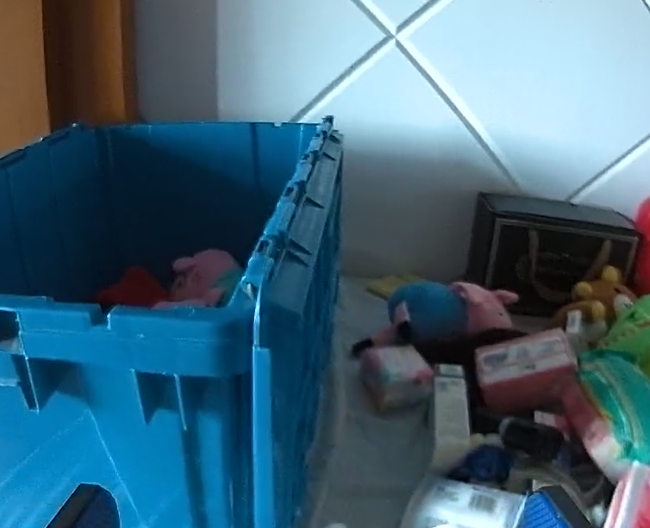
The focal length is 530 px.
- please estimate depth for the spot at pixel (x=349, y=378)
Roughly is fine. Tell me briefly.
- About 27 in.
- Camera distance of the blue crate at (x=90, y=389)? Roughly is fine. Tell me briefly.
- 11 in, roughly.
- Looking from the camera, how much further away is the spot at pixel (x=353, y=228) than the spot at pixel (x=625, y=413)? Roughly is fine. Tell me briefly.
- 22 in farther.
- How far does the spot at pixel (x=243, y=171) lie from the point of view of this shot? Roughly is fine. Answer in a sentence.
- It's about 31 in away.
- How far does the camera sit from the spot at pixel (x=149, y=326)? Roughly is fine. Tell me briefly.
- 10 in.
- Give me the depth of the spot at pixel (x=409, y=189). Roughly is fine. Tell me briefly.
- Somewhere near 37 in.
